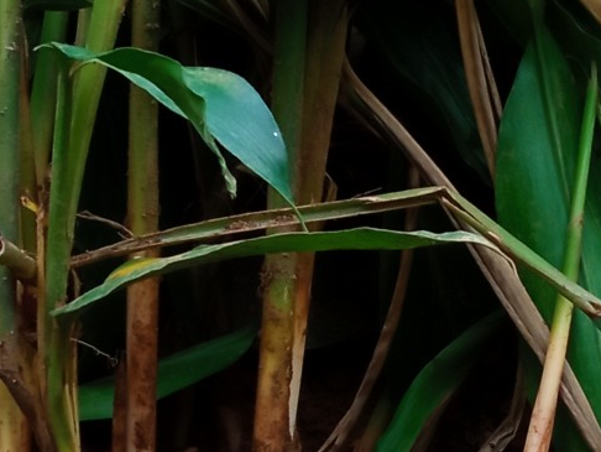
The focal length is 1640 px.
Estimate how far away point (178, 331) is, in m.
0.782
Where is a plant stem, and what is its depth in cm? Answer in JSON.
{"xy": [104, 37], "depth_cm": 56.1}
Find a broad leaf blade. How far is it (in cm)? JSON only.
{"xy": [262, 249], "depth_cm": 53.6}
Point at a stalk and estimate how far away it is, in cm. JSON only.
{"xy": [278, 269], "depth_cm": 63.7}
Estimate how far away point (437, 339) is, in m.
0.773
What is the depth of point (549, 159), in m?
0.703
